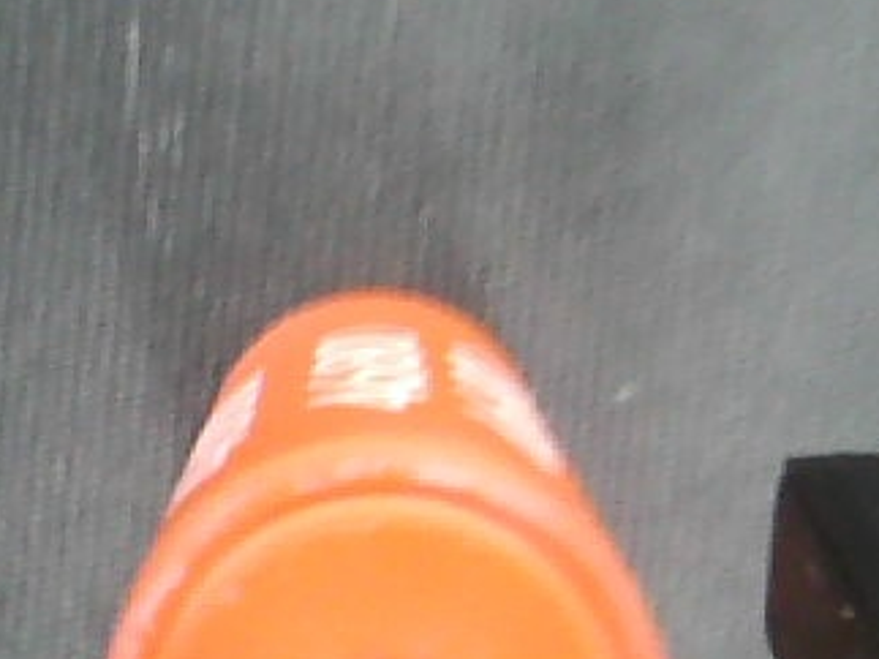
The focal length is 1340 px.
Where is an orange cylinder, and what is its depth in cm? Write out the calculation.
Location: (390, 652)
Opposite edges: (137, 581), (632, 581)
Span in the image = 632 - 137 = 495 px
Real span ≈ 4.1 cm
Depth = focal length * real span / span in the image = 1340 * 4.1 / 495 = 11.1 cm
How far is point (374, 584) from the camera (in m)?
0.108
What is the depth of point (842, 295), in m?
0.180
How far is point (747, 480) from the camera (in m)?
0.182
